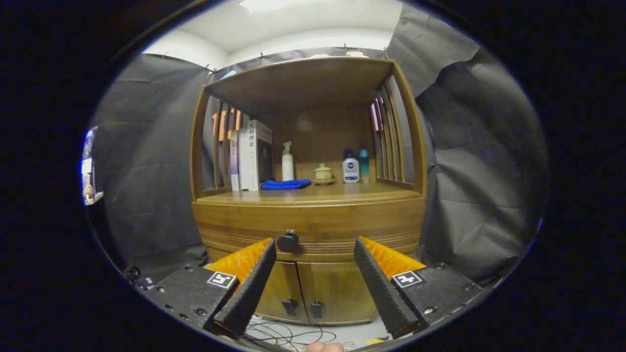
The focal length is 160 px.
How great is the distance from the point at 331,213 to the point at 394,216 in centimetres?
12.0

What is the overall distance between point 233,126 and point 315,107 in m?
0.346

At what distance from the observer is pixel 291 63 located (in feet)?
0.915

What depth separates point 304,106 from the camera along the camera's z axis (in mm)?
585

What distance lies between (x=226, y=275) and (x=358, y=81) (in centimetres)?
53.6

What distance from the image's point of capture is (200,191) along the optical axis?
0.334 m

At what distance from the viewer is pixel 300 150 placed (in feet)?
2.081

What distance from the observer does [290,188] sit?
1.593 feet

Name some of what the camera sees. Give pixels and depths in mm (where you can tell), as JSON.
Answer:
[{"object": "round blue logo", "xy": [350, 166], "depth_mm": 579}, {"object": "countertop", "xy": [318, 193]}]

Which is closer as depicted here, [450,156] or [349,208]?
[349,208]

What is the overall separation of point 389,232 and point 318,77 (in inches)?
18.80

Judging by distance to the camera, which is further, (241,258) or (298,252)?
(298,252)

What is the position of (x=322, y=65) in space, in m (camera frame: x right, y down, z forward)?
(0.013, -0.324, 0.295)

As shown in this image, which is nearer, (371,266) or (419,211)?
(371,266)

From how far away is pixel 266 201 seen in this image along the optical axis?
0.304m

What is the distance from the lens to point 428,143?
0.733 metres

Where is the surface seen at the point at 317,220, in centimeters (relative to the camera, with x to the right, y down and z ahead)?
(0.0, 8.7, 27.4)

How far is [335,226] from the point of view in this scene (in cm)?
27.2
